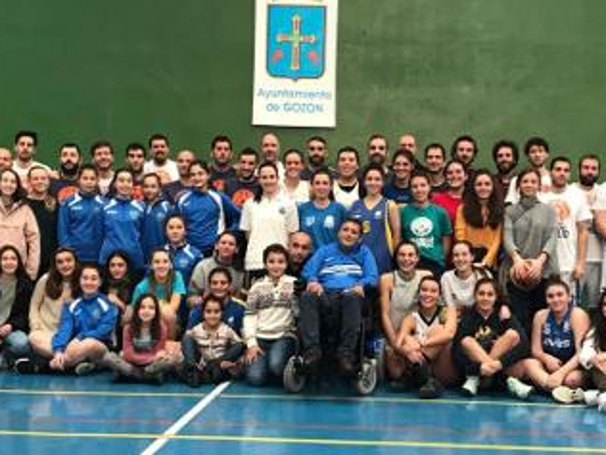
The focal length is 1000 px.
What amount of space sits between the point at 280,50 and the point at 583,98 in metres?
3.35

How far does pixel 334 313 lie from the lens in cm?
722

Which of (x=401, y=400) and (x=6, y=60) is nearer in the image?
(x=401, y=400)

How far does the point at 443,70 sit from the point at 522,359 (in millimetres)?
4737

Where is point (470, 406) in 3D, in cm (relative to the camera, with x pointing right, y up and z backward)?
(113, -121, -669)

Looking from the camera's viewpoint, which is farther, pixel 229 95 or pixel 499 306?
pixel 229 95

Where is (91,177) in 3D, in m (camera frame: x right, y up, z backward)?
(-1.74, 0.40, -8.37)

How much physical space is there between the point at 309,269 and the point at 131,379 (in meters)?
1.56

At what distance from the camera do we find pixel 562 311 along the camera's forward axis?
7102mm

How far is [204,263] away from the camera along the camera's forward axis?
796cm

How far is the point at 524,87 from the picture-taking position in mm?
10953

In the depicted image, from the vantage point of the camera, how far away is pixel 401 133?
1106cm

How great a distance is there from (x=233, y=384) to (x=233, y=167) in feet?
8.13

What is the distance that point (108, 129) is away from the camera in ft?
37.2

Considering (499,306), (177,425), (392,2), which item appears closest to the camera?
(177,425)

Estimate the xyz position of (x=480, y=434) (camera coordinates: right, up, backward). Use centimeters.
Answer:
(103, -120, -571)

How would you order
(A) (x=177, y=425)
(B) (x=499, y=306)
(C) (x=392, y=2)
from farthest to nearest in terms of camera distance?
1. (C) (x=392, y=2)
2. (B) (x=499, y=306)
3. (A) (x=177, y=425)

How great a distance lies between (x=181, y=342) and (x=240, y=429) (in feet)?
6.38

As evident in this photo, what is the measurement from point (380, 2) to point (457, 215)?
402 centimetres

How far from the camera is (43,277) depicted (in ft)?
26.9

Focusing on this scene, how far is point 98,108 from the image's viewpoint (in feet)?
37.2

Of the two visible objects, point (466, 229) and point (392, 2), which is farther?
point (392, 2)

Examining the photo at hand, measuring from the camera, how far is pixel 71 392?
7006mm
